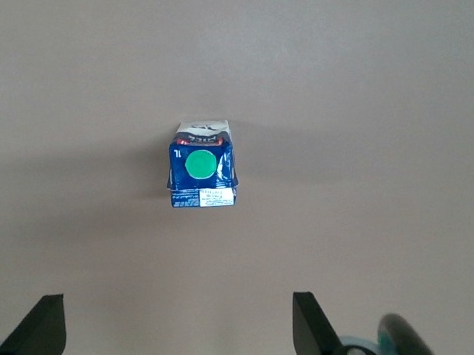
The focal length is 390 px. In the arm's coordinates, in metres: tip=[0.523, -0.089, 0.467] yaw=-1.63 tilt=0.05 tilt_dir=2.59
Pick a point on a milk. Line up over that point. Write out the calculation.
Milk: pixel (202, 166)
Going straight down, the gripper lands at: (198, 173)
Error right in the picture: about 0.005 m
Error up in the picture: about 0.008 m
Picture right, in the arm's axes = (cos(yaw), sin(yaw)) = (cos(-1.63), sin(-1.63)) = (-0.059, -0.998)
Picture up, in the arm's axes = (-sin(yaw), cos(yaw)) = (0.998, -0.059)
Move = error right * picture right + error up * picture up = 0.005 * (-0.059, -0.998) + 0.008 * (0.998, -0.059) = (0.008, -0.005) m
New position = tip + move = (0.523, -0.089) + (0.008, -0.005) = (0.531, -0.094) m
Length of the move = sqrt(0.008^2 + (-0.005)^2) = 0.009 m
Already lined up (within 0.02 m)? 0.009 < 0.02, so yes
